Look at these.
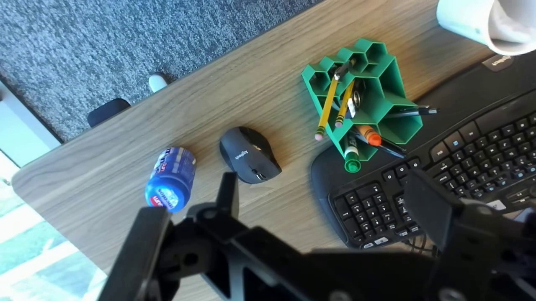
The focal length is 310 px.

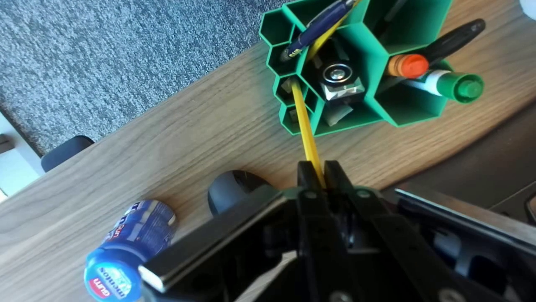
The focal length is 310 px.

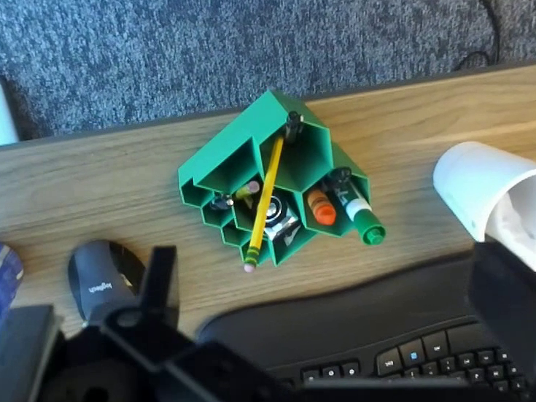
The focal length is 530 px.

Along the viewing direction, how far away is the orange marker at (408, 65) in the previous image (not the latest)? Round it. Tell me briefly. Estimated at 19cm.
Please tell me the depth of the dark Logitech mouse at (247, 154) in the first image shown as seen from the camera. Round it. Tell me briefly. Depth: 44cm.
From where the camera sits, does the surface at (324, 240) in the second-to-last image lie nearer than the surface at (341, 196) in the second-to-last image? yes
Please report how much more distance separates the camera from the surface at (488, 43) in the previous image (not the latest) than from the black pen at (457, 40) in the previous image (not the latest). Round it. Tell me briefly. Something like 9cm.
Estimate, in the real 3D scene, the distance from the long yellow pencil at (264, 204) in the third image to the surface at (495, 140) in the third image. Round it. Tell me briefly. Approximately 25cm.
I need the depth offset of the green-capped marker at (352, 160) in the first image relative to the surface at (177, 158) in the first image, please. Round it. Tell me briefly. About -6cm.
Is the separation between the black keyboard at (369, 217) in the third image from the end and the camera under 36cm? no
